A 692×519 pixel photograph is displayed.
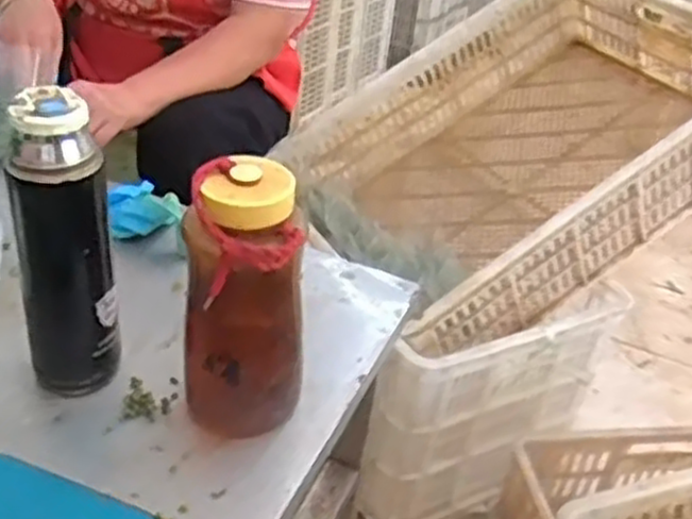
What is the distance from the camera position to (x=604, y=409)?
127.6 cm

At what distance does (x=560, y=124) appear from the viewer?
1.30m

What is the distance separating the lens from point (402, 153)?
1.35m

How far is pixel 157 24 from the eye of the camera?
3.704ft

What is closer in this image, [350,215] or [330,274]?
[330,274]

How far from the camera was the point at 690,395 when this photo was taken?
4.592ft

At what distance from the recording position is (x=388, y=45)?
2.27 m

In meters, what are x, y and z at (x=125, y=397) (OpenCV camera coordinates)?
(-0.170, 0.107, 0.623)

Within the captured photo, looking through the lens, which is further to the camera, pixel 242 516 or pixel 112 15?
pixel 112 15

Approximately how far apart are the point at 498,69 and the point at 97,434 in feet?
3.19

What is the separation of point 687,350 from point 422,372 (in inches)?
31.18

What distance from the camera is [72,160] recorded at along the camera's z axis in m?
0.53

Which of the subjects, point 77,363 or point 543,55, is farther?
point 543,55

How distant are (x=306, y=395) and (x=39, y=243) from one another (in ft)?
0.77

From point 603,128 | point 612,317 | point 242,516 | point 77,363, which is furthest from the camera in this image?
point 603,128

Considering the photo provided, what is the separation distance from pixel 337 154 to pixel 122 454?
0.77 meters

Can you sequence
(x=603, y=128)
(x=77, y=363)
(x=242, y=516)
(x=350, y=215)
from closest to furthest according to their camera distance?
(x=242, y=516) < (x=77, y=363) < (x=350, y=215) < (x=603, y=128)

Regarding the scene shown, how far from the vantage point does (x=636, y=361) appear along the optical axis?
1454mm

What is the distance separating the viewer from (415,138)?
4.393 ft

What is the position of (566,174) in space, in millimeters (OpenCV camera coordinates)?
(325, -125, 1193)

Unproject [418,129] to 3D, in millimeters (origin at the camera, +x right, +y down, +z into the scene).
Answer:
(119, -215, 1333)

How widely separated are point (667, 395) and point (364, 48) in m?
1.21

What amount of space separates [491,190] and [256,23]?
0.43 m
